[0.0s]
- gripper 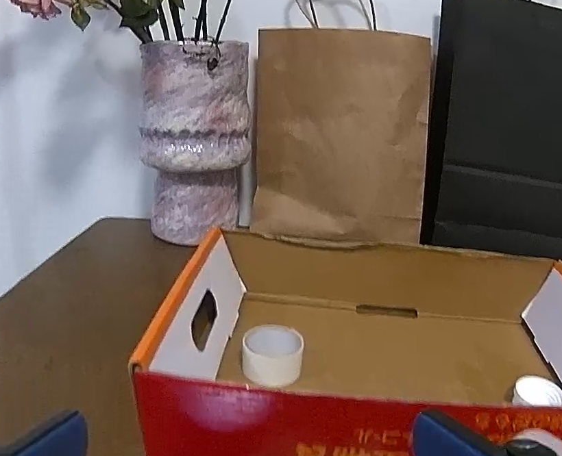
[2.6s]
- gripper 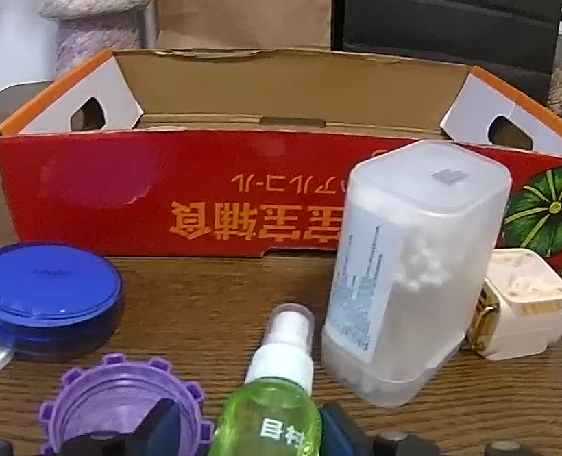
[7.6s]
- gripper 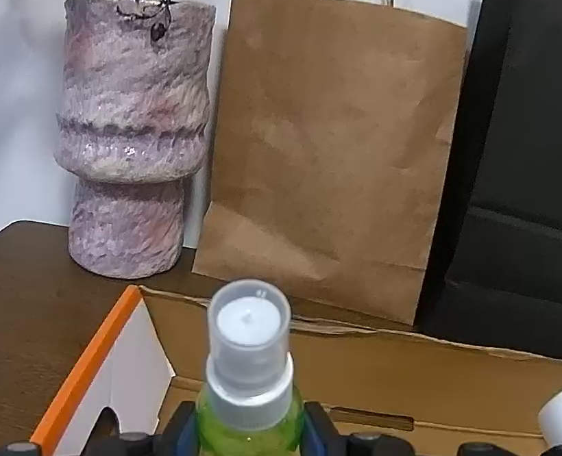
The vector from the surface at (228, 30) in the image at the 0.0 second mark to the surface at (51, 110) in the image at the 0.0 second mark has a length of 28.4 centimetres.
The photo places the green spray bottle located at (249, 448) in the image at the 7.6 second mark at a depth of 12.2 centimetres.
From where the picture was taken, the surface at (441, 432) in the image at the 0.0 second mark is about 11.7 centimetres away.
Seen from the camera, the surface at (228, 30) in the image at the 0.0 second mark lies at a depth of 62.3 centimetres.
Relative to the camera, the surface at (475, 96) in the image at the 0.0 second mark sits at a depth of 51.0 centimetres.
